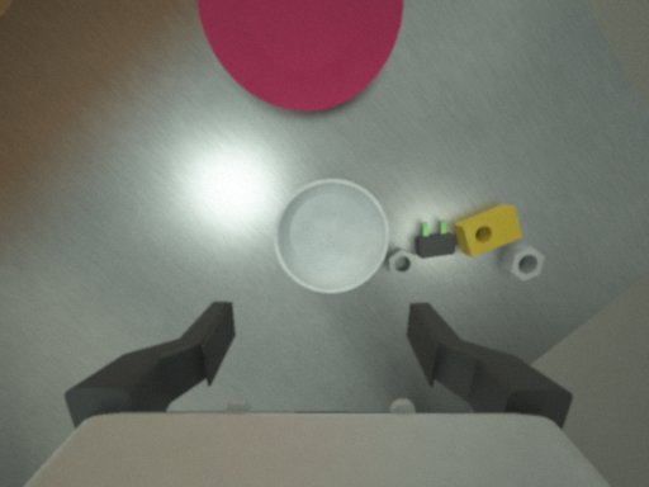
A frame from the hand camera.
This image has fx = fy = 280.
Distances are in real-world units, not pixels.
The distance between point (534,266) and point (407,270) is 6 inches.
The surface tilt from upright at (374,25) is 69°.
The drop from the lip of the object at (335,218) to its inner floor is 1 inch.
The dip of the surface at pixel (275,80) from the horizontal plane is 21°.
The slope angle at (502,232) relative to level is 0°.
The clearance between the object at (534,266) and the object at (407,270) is 5 inches.
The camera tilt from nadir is 12°.
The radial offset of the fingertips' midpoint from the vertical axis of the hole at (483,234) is 8 inches.
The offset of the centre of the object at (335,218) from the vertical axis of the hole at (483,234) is 7 inches.
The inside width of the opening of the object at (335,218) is 5 inches.
